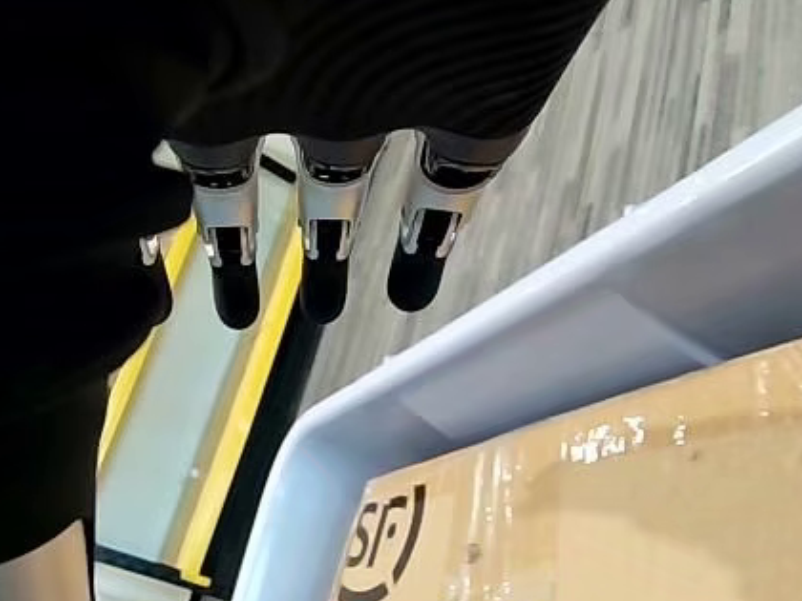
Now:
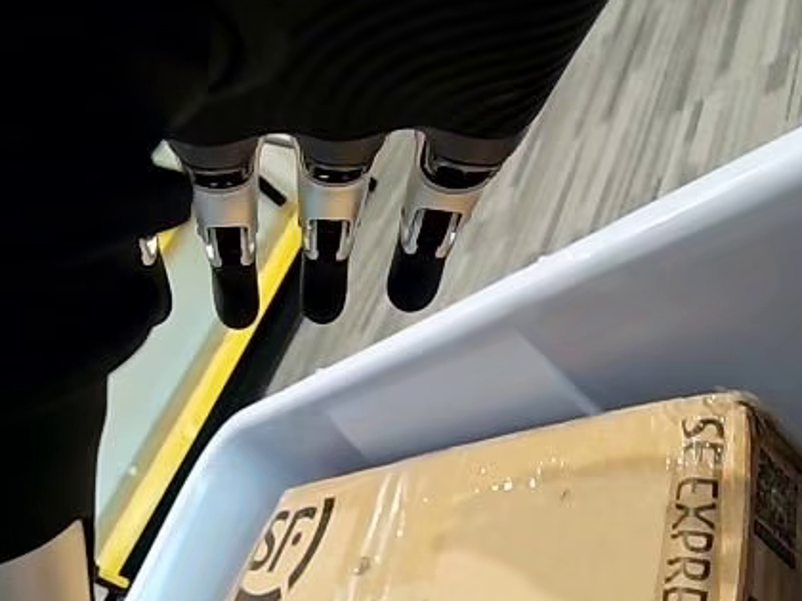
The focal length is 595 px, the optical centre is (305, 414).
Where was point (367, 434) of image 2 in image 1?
[451, 416]
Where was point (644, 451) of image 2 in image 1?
[781, 398]
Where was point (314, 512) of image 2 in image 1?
[405, 501]
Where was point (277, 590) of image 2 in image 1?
[382, 585]
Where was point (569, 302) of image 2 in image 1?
[673, 252]
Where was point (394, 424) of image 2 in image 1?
[479, 402]
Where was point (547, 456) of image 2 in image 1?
[664, 417]
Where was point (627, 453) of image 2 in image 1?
[760, 403]
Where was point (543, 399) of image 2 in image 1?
[650, 356]
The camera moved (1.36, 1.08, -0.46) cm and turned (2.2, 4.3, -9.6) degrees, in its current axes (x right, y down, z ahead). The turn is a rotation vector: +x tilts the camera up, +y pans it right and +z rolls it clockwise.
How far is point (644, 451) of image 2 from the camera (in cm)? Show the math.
In image 1: (781, 398)
Lens distortion: small
Without the rotation = (781, 398) rotated by (-2.2, -4.3, 9.6) degrees = (707, 493)
Shift in x = 707 − 644 = 63 px
Pixels from centre = 707 − 305 = 402 px
Depth = (focal length × move right − pixels from centre × move ahead) ÷ shift = (595 × 1.36 − 402 × (-0.46)) ÷ 63 = (809.2 − (-184.92)) ÷ 63 = 994.12 ÷ 63 = 15.8 cm
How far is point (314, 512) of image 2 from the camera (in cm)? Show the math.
In image 1: (405, 501)
Lens distortion: small
Without the rotation = (405, 501) rotated by (-2.2, -4.3, 9.6) degrees = (343, 535)
Shift in x = 343 − 314 = 29 px
Pixels from centre = 343 − 305 = 38 px
Depth = (focal length × move right − pixels from centre × move ahead) ÷ shift = (595 × 1.36 − 38 × (-0.46)) ÷ 29 = (809.2 − (-17.48)) ÷ 29 = 826.68 ÷ 29 = 28.5 cm
